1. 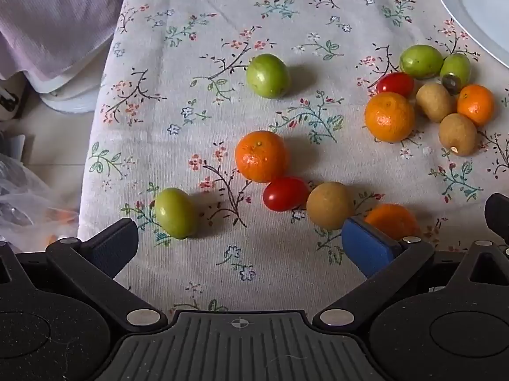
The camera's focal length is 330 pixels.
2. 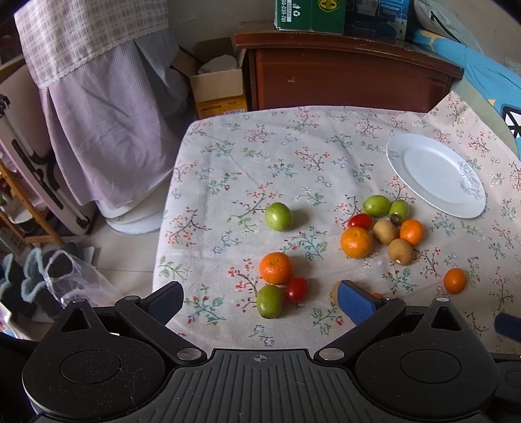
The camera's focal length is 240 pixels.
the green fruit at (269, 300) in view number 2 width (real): 2.3 centimeters
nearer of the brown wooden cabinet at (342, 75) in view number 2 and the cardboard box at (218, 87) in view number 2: the brown wooden cabinet
